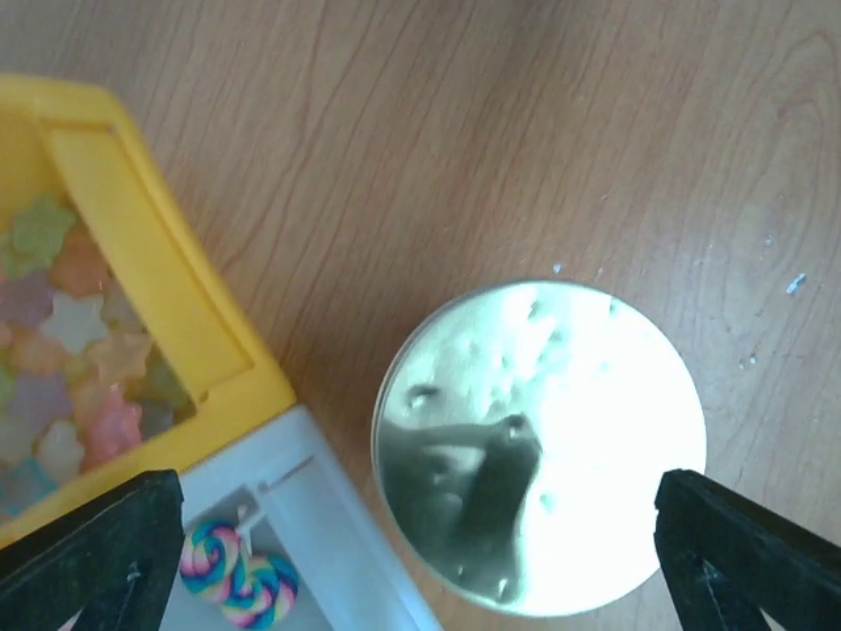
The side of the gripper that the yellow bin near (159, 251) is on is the left.
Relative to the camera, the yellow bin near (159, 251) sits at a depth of 15.2 cm.
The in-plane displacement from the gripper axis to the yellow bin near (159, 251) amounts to 7.7 cm to the left and 2.5 cm up.
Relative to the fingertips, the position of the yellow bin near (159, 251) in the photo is higher.
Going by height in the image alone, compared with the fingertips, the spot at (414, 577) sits lower.
